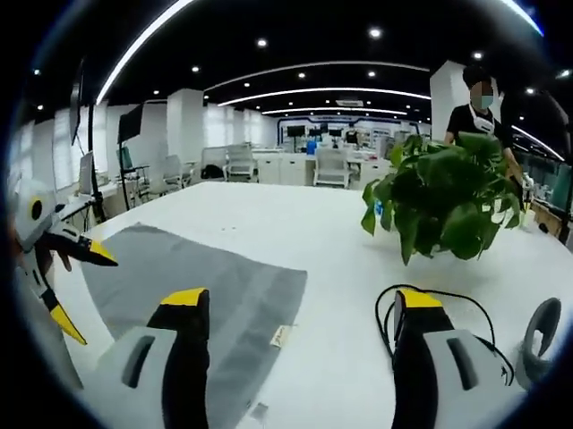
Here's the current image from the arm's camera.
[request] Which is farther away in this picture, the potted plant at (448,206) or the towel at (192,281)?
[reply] The towel.
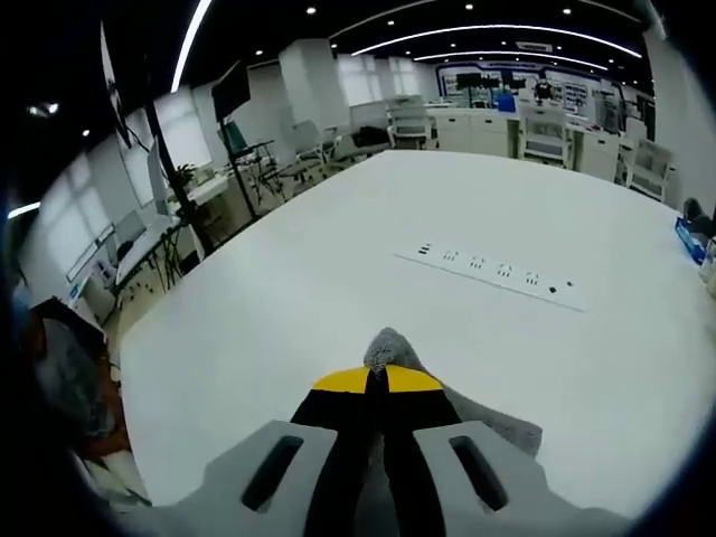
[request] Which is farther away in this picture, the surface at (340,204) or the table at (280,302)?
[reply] The surface at (340,204).
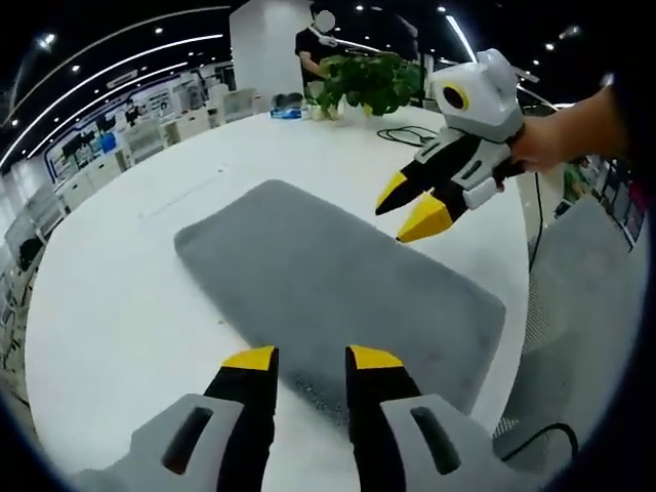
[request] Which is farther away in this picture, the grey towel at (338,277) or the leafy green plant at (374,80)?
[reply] The leafy green plant.
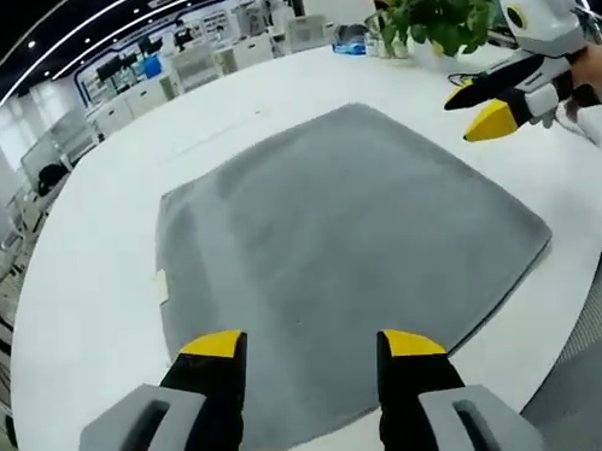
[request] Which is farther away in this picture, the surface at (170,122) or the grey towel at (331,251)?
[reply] The surface at (170,122).
